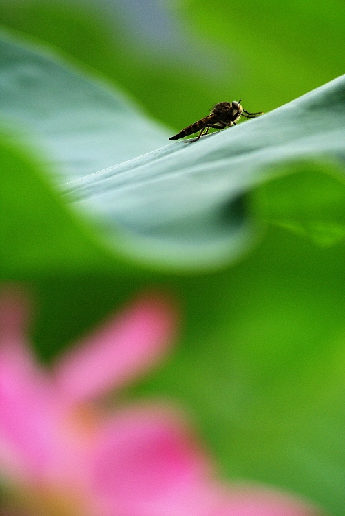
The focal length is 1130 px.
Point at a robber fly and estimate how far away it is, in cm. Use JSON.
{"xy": [217, 119], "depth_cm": 25.6}
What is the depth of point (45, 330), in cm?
35.0
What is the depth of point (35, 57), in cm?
26.3
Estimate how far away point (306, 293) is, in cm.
35.5
